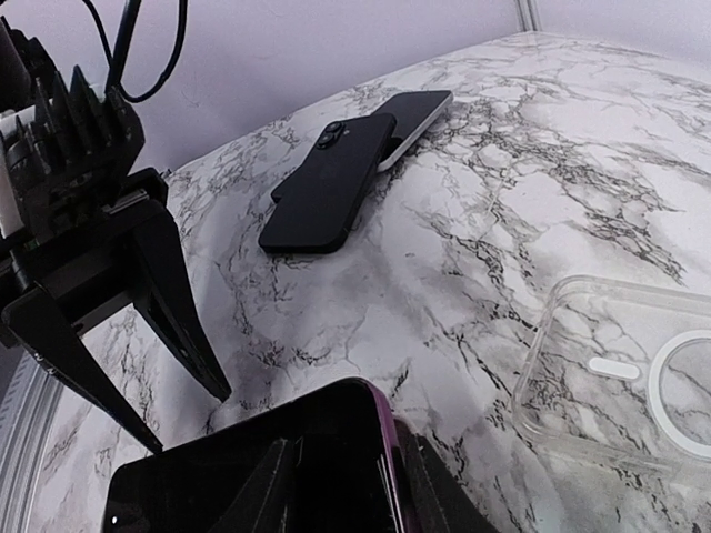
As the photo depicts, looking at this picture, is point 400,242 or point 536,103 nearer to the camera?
point 400,242

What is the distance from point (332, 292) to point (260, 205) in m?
0.158

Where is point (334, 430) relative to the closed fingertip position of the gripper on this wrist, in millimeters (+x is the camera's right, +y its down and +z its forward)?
(-4, -7, 3)

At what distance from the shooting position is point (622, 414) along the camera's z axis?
103mm

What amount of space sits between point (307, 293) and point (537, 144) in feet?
0.650

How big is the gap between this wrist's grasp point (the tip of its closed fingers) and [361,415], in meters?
0.012

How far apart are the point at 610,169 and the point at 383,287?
0.167 meters

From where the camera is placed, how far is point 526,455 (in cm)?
10.9

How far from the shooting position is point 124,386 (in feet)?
0.692

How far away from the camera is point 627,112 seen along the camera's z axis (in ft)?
0.801

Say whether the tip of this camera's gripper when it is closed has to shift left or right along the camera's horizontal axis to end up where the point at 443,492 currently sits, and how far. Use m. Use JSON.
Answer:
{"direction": "right", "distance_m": 0.019}

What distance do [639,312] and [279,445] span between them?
148 millimetres

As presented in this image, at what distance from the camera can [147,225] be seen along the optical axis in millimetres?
142

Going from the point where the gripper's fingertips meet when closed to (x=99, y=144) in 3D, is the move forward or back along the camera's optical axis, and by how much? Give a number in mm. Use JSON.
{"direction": "back", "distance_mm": 26}

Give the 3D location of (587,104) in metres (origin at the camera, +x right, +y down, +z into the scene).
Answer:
(0.214, -0.141, 0.274)

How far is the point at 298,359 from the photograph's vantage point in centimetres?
18.2

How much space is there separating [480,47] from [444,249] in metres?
0.518

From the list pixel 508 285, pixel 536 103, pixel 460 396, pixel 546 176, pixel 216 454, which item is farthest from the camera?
pixel 536 103

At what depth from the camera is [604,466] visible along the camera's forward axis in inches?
3.68

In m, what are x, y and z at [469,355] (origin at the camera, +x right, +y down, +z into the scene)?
(0.051, 0.038, 0.149)

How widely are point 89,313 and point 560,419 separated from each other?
20.5cm

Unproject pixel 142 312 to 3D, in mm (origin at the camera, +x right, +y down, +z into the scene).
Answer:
(-105, 25, 177)

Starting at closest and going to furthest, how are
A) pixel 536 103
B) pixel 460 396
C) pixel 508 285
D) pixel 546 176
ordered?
pixel 460 396
pixel 508 285
pixel 546 176
pixel 536 103

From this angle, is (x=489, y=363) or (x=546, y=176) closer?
(x=489, y=363)

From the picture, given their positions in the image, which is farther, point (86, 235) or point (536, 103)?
point (536, 103)

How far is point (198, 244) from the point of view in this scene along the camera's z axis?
325 mm

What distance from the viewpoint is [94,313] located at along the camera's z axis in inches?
6.23
